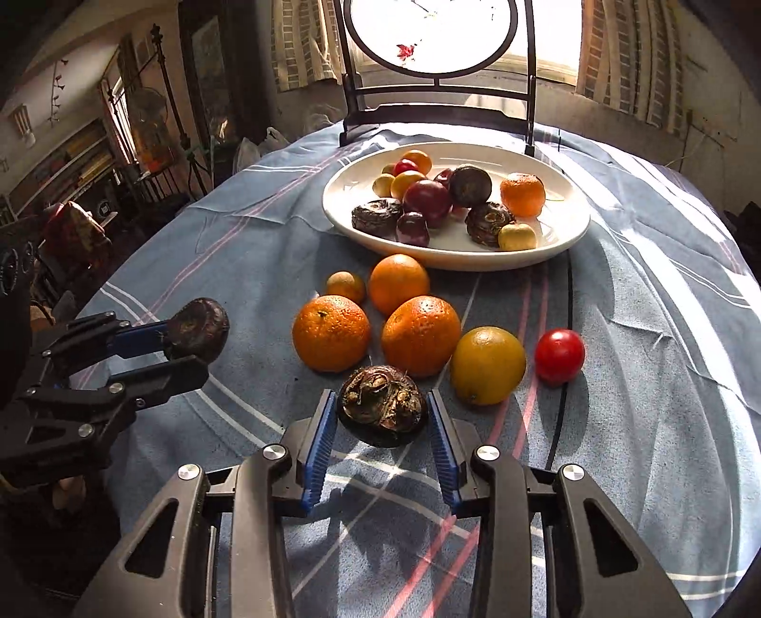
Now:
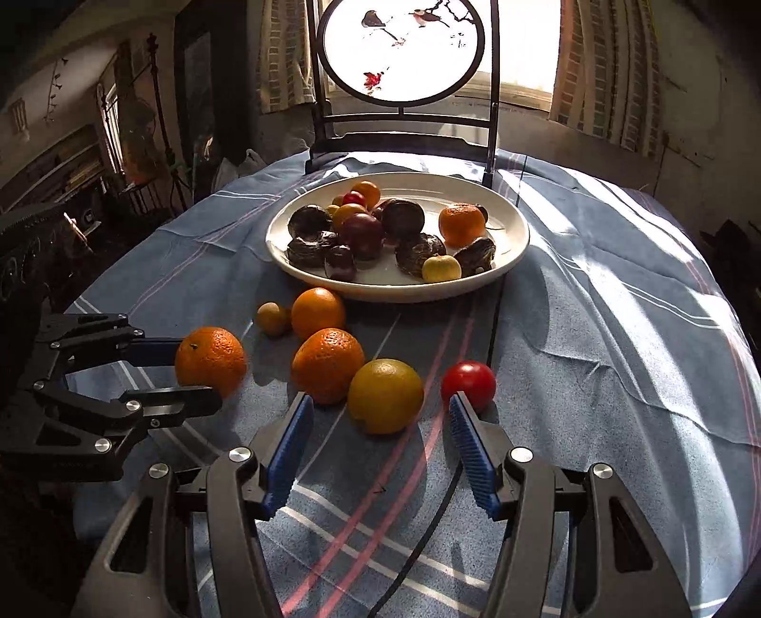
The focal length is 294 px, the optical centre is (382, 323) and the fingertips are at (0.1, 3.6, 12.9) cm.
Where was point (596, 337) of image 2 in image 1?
[657, 309]
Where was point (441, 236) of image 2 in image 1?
[505, 206]
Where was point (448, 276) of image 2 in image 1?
[526, 245]
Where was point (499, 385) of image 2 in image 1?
[586, 352]
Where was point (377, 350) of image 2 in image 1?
[463, 319]
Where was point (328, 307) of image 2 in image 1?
[412, 274]
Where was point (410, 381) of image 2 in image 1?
[513, 349]
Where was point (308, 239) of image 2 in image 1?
[374, 207]
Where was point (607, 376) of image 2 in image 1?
[669, 346]
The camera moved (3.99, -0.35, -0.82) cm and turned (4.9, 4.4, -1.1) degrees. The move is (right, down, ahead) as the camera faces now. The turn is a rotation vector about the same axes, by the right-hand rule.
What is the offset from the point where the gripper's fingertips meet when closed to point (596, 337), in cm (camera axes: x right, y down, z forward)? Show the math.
Same point in image 1: (657, 309)
Lens distortion: too large to triangulate
Estimated depth ≈ 17.0 cm
Right of the camera ≈ 15.4 cm
Down from the camera ≈ 1.0 cm
From the fingertips = (right, down, depth) - fingertips = (15.4, 1.0, 17.0) - (0.1, 3.6, 12.9) = (15.3, -2.6, 4.1) cm
Would the fingertips close on that exact spot? no
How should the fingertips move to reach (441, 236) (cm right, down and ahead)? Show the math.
Same point in image 1: (505, 206)
Lens distortion: too large to triangulate
Estimated depth ≈ 28.1 cm
Right of the camera ≈ 5.9 cm
Down from the camera ≈ -8.7 cm
From the fingertips = (right, down, depth) - fingertips = (5.9, -8.7, 28.1) - (0.1, 3.6, 12.9) = (5.8, -12.3, 15.2) cm
Would the fingertips close on that exact spot? no
